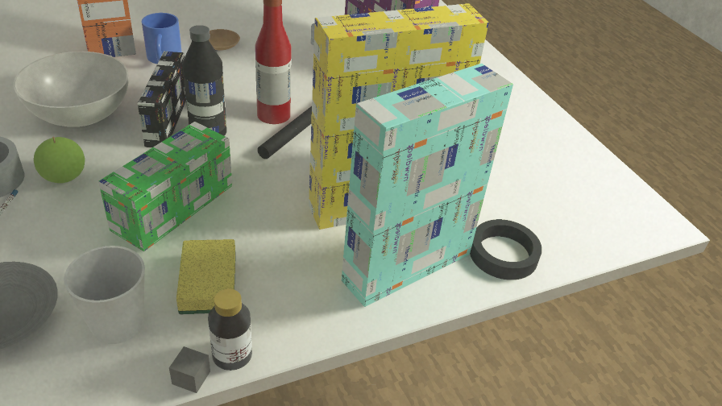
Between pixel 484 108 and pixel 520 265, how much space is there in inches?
10.33

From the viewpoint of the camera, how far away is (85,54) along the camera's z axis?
47.43 inches

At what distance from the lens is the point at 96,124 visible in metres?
1.162

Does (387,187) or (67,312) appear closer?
(387,187)

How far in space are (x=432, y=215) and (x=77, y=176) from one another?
55.3 centimetres

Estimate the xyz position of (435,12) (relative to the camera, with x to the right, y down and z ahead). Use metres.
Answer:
(0.096, -0.246, 0.877)

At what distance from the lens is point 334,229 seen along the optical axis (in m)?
1.011

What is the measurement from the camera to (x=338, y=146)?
915mm

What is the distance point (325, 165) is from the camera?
3.047 feet

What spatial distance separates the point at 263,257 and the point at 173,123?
1.134 ft

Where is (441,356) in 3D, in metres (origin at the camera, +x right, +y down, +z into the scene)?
(0.238, 0.451, 1.994)

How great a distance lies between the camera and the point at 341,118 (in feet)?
2.907

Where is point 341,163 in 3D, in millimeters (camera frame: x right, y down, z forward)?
(-27, -55, 936)

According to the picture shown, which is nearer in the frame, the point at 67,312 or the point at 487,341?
the point at 67,312

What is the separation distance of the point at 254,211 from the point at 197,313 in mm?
208

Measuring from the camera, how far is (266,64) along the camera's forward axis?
3.692 ft

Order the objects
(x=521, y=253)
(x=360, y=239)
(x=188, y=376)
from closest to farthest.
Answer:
(x=188, y=376)
(x=360, y=239)
(x=521, y=253)

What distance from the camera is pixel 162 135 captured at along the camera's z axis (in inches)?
43.60

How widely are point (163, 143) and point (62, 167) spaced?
0.160m

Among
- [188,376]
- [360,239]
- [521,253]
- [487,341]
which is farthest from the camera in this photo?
[487,341]

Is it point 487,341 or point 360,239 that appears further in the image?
point 487,341

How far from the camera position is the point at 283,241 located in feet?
3.227

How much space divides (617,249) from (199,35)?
71.4cm
